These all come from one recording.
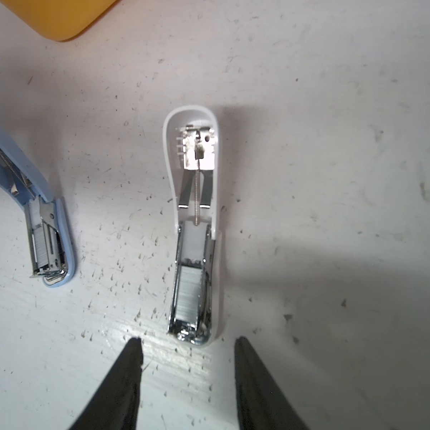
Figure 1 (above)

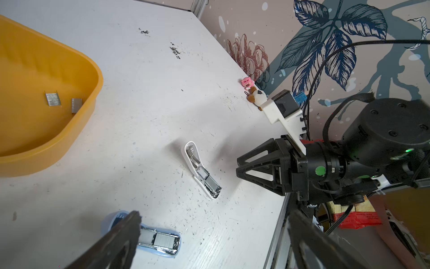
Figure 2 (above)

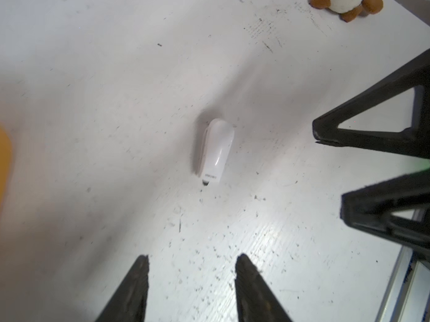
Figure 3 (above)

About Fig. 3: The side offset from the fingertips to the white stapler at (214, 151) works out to 1.0 inches right.
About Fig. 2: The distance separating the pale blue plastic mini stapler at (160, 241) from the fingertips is 5.7 inches.
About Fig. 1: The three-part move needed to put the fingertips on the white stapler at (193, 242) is 0.2 inches right, 0.7 inches up and 1.7 inches forward.
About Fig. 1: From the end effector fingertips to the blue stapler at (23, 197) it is 5.9 inches.
